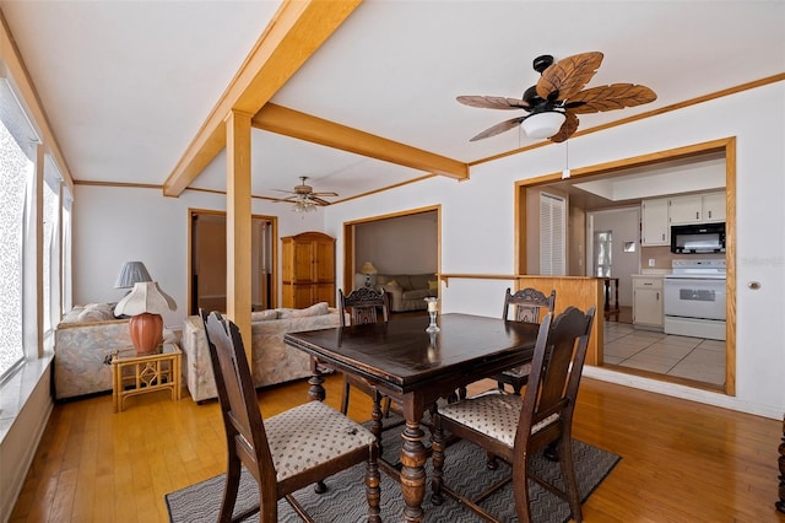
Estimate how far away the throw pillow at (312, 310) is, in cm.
352.3
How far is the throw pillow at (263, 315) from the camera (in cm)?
327.5
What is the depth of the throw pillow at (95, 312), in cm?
342.8
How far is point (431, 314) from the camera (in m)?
2.029
